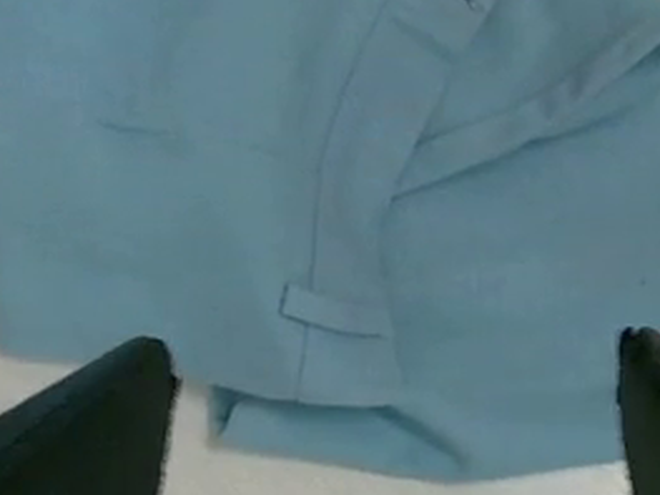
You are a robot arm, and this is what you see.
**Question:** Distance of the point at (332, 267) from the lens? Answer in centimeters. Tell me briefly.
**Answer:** About 42.5 cm.

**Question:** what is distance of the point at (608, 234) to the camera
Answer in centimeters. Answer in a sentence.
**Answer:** The depth is 43.0 cm.

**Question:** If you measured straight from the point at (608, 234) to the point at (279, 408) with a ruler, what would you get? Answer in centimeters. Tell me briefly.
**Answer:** 16.1 cm

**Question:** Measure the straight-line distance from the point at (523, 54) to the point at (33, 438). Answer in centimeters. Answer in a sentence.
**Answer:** It comes to 37.3 cm.

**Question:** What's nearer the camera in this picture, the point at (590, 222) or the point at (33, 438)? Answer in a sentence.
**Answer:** I'd say the point at (33, 438).

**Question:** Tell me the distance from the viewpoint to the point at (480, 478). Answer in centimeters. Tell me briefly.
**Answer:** Around 41.2 cm.

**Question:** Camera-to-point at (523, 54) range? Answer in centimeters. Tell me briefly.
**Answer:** Close to 44.2 cm.

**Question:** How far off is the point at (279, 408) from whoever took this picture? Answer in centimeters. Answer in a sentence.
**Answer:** I'd say 41.4 cm.

